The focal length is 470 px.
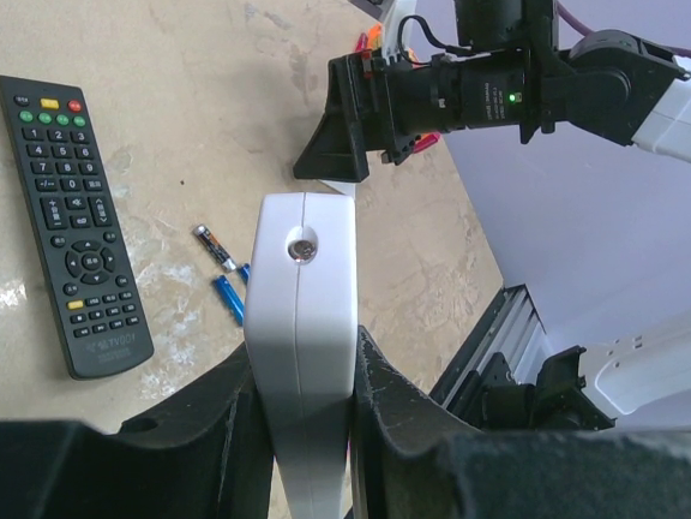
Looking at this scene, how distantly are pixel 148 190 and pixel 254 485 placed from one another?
0.929 ft

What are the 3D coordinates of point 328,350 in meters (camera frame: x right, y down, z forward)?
(-0.003, 0.016, 0.082)

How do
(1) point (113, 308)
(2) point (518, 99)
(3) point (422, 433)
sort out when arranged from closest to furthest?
(3) point (422, 433) < (1) point (113, 308) < (2) point (518, 99)

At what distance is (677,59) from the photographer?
0.31 metres

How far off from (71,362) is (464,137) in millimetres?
681

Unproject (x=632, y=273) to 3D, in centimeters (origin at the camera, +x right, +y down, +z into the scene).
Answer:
(44.0, 2.1, 71.6)

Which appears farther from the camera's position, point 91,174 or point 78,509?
point 91,174

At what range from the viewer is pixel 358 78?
0.37m

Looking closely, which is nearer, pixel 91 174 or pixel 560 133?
pixel 91 174

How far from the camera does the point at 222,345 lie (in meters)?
0.34

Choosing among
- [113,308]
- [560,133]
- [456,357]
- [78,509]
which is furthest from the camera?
[560,133]

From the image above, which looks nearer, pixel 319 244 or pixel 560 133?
pixel 319 244

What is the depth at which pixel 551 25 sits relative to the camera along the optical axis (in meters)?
0.32

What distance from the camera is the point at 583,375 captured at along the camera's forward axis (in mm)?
489

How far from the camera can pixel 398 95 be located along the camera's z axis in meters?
0.39

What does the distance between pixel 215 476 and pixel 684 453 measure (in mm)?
54

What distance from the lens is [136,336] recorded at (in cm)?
27.4

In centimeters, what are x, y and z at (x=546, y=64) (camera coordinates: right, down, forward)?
(14.3, -13.9, 33.0)

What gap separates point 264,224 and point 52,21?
1.072 ft

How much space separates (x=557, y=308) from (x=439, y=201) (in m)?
0.31

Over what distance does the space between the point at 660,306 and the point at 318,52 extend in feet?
2.05

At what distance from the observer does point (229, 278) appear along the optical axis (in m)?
0.36

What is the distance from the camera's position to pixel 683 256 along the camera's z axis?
0.67 metres
